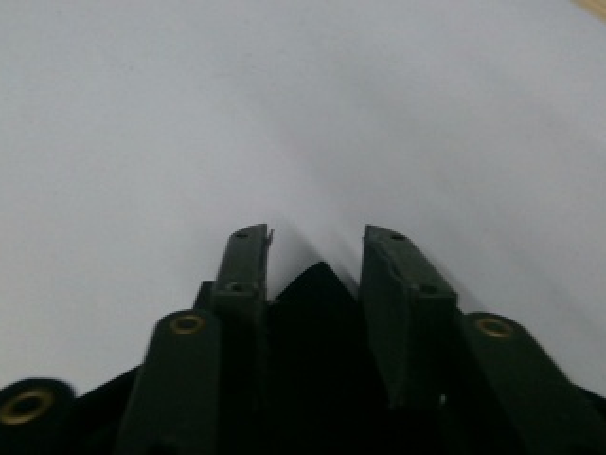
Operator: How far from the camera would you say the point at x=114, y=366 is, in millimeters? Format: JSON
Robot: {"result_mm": 107}
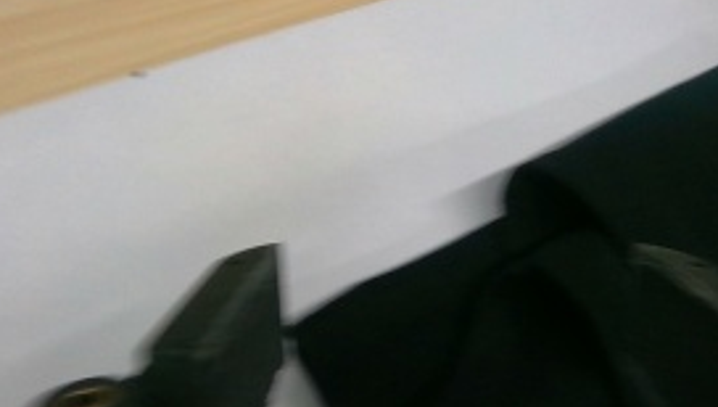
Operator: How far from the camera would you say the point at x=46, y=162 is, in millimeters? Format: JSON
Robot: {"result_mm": 212}
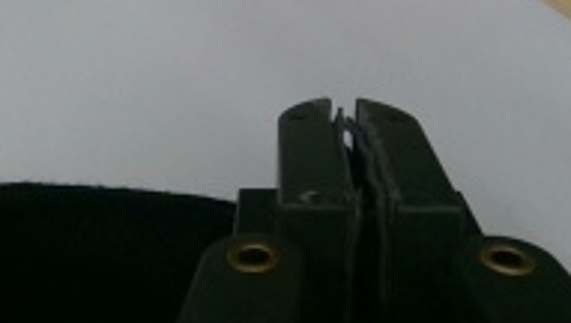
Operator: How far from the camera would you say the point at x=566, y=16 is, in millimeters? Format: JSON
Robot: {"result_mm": 252}
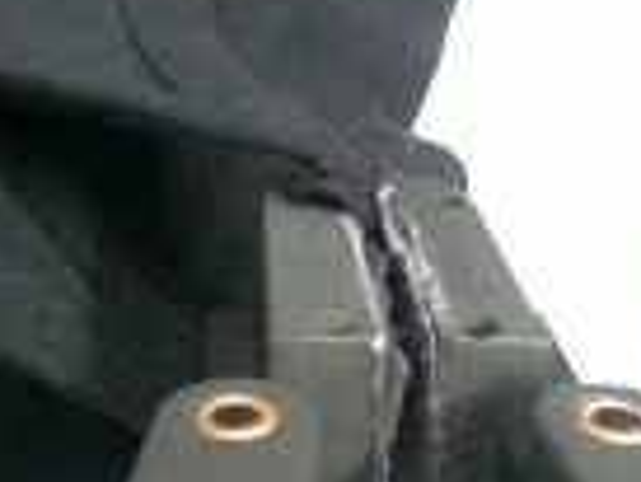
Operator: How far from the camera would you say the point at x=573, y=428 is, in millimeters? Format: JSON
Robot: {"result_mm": 74}
